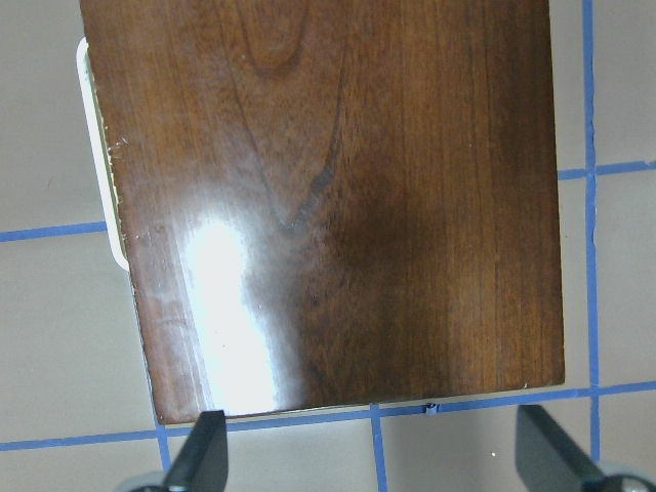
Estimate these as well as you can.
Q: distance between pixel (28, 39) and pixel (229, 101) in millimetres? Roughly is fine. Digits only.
340
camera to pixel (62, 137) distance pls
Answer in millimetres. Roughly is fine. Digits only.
488
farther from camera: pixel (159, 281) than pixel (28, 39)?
no
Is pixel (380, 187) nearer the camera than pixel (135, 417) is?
yes
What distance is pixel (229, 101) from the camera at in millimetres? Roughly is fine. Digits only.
274
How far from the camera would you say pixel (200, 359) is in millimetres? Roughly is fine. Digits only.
299
